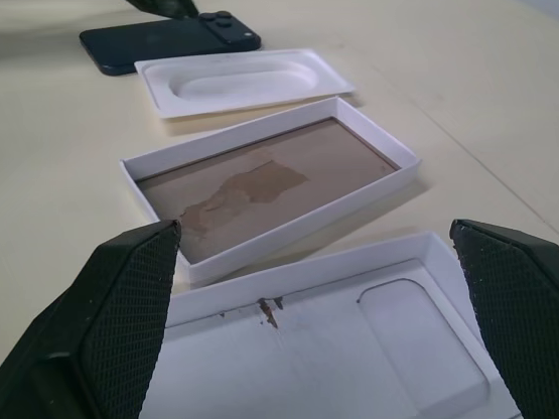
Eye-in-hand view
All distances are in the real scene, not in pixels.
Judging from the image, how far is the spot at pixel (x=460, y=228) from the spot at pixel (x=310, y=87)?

~272 millimetres.

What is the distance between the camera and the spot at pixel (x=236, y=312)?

~193 millimetres.

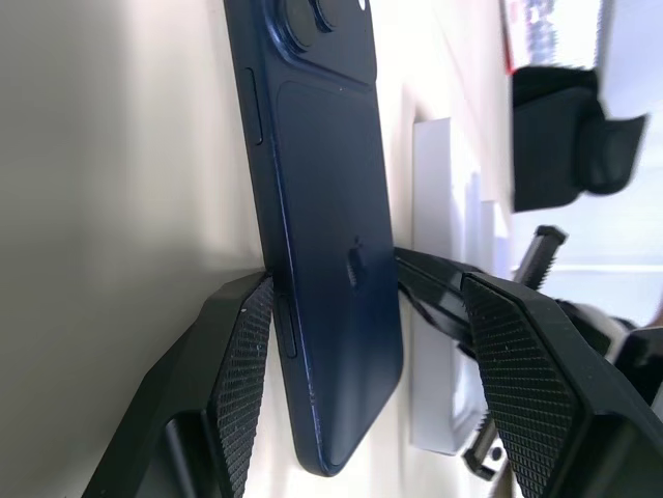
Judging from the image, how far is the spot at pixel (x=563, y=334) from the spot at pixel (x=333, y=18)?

~96 millimetres.

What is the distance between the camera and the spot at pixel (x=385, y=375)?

~148 millimetres.

